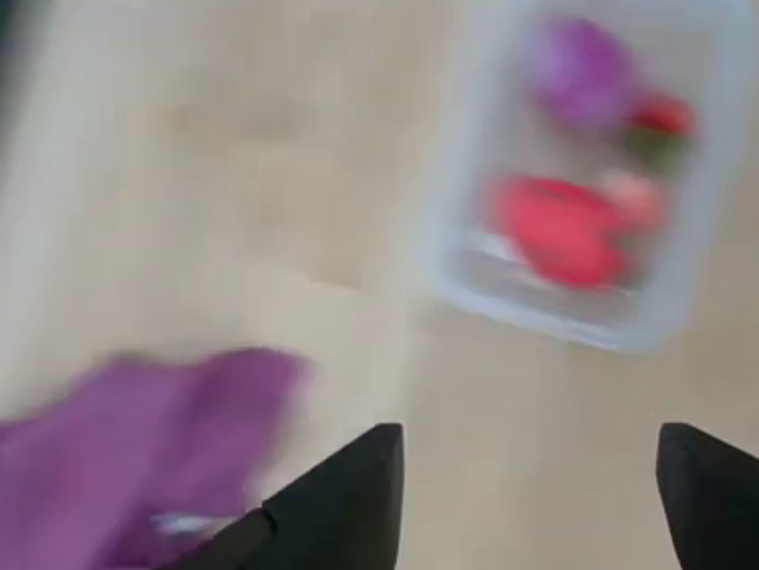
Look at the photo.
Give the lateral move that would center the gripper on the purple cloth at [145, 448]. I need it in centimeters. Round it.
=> left 19 centimeters
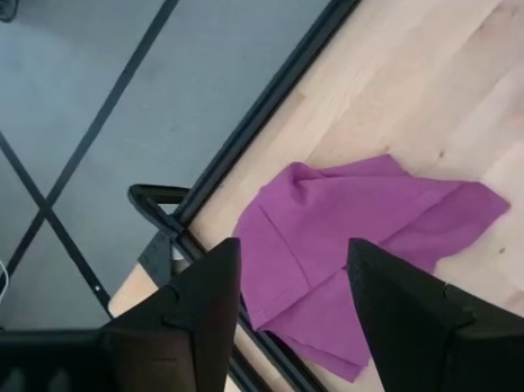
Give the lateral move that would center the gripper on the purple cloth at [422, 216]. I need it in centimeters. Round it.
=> right 13 centimeters
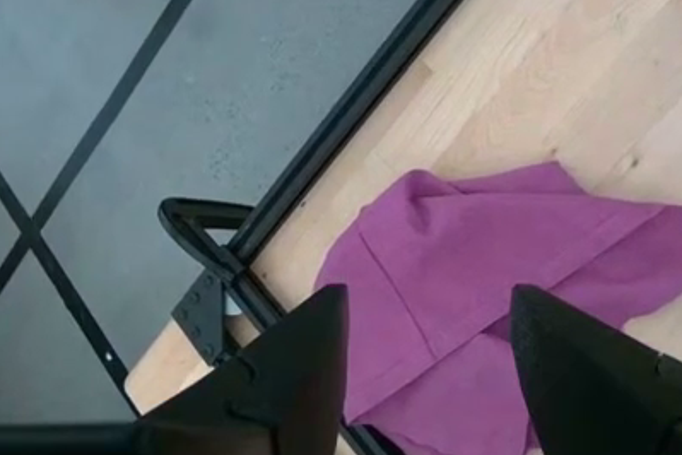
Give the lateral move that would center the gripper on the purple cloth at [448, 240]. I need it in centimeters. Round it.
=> right 3 centimeters
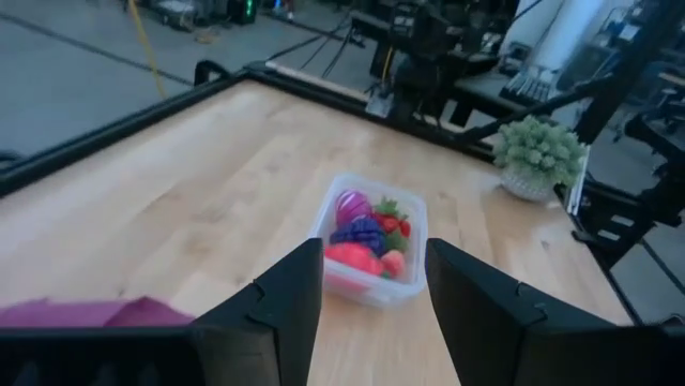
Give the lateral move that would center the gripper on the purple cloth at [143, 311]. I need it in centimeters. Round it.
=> left 17 centimeters
